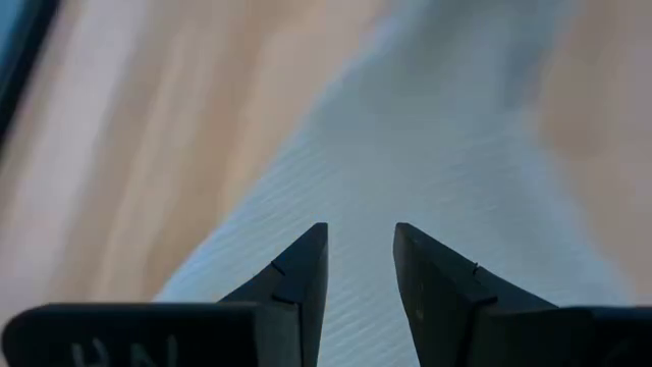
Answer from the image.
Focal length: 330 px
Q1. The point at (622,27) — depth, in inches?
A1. The camera is 10.3 inches from the point at (622,27).

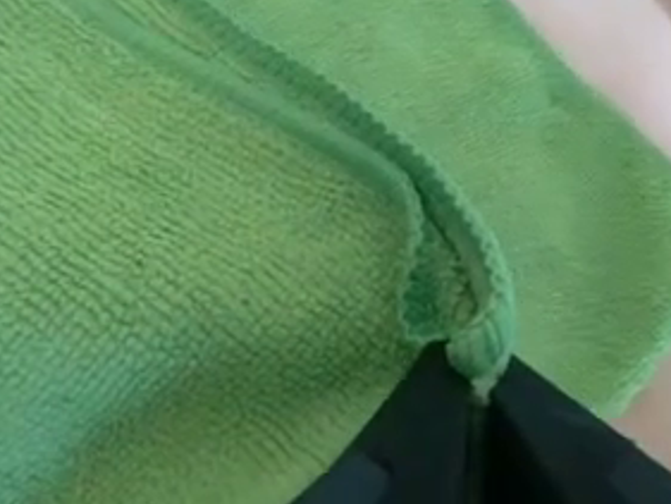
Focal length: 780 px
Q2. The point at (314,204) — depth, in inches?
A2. The camera is 6.2 inches from the point at (314,204).

